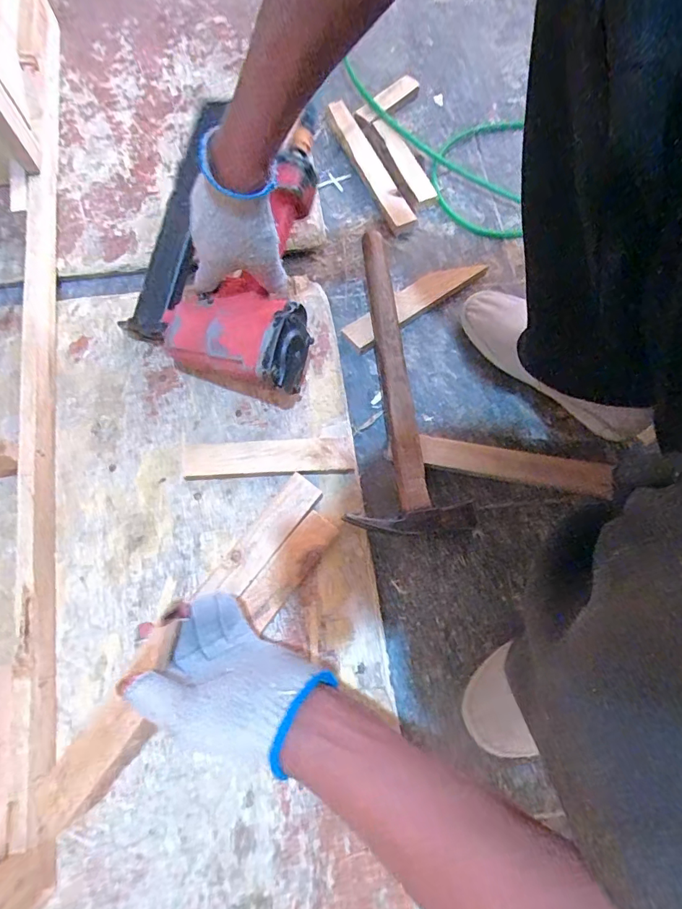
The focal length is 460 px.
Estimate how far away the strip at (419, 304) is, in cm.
61.1
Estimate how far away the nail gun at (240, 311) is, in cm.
54.3
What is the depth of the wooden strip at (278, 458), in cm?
52.0
